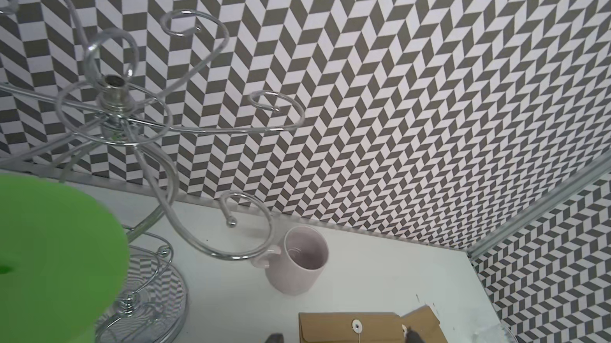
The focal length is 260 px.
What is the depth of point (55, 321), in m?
0.107
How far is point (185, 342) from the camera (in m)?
0.388
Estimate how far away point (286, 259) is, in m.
0.457
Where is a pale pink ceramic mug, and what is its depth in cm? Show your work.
Location: (293, 263)
Edge pixels: (280, 241), (314, 283)
Apparent size = sqrt((314 - 280)**2 + (283 - 241)**2) = 54 px
Actual size ~ 10.0 cm
Depth = focal length * actual size / apparent size = 260 * 10.0 / 54 = 48.1 cm
